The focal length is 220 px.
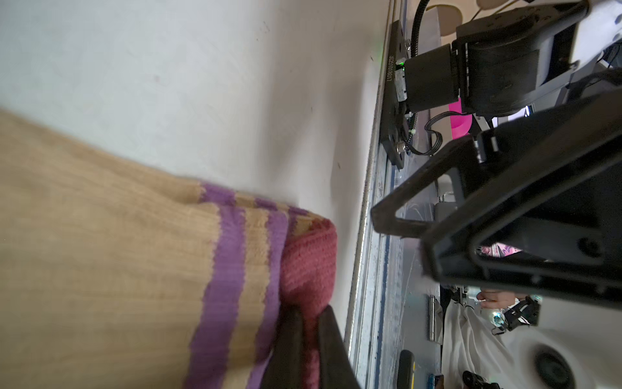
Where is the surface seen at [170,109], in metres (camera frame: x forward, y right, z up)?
(0.064, -0.041, 0.024)

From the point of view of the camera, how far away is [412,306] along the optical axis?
0.313 metres

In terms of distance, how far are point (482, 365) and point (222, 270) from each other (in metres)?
1.025

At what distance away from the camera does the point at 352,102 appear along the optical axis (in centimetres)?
18.3

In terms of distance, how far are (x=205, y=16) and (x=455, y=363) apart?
1016 mm

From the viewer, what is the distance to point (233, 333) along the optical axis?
72 mm

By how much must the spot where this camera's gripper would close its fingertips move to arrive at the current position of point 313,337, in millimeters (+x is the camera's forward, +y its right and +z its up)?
(-14, 2, 1)

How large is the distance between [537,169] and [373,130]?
0.550 ft

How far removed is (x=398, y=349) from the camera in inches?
9.51

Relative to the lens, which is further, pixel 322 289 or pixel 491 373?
pixel 491 373

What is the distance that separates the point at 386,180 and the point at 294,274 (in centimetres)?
19.1

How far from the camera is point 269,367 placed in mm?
62

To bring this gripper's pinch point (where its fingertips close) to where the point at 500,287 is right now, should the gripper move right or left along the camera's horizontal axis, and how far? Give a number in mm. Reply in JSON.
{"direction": "right", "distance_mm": 67}

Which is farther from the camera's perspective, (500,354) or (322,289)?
(500,354)

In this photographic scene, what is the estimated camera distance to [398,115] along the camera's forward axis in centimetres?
26.8

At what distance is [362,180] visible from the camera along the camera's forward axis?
7.63 inches

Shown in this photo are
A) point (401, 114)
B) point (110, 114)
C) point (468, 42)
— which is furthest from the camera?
point (401, 114)

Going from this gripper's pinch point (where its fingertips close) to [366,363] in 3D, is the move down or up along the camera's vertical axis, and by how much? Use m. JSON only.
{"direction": "down", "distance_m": 0.079}

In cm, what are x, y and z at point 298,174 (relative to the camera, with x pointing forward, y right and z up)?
(11.8, -0.6, 1.0)

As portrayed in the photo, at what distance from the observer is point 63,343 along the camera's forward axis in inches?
1.85

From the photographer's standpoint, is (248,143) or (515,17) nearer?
(248,143)

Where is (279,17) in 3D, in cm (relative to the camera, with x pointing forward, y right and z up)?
(10.7, -1.6, 8.2)

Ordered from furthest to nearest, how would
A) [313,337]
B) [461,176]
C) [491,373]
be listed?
[491,373], [461,176], [313,337]

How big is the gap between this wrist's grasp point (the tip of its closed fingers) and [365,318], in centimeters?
11.0

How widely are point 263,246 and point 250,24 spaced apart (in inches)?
3.37

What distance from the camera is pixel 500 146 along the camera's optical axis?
4.76 inches

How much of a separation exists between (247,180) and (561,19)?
0.274 meters
